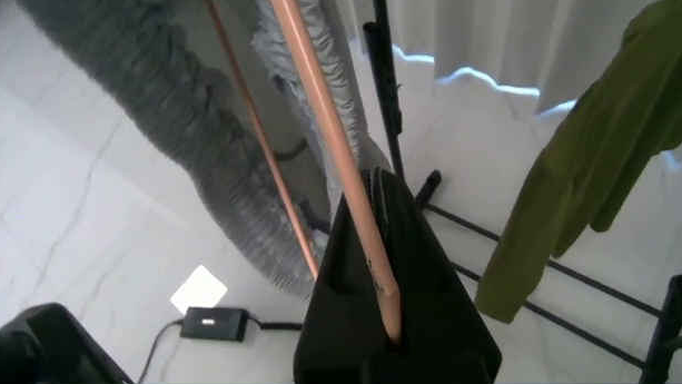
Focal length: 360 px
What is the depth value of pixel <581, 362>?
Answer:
0.91 m
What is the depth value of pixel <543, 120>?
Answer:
1.26 m
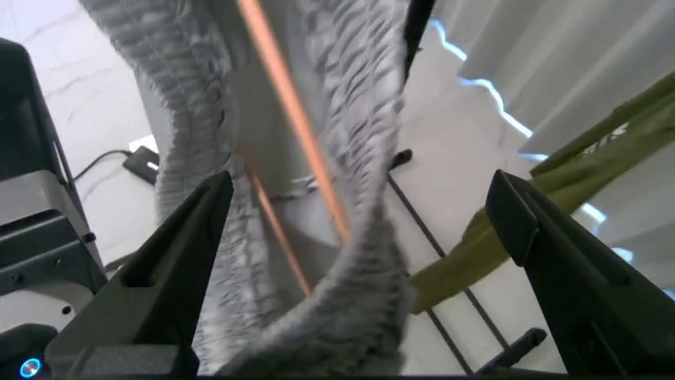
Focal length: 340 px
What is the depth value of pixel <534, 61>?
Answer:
1.19 m
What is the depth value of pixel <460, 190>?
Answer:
1.23 m
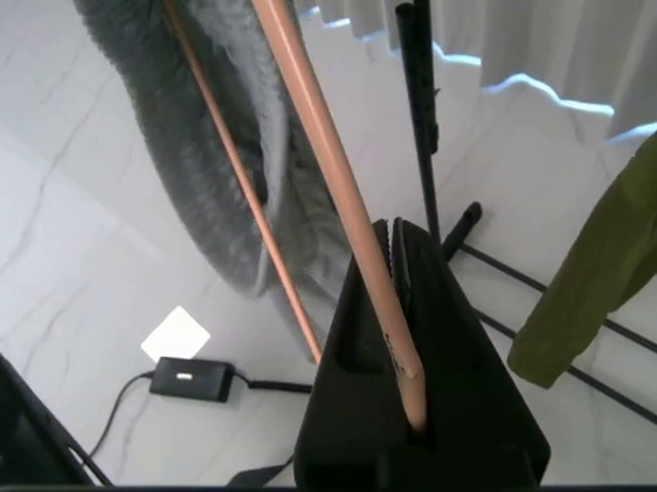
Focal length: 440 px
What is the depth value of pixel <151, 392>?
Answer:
1.20 m
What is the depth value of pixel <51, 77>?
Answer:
2.01 m
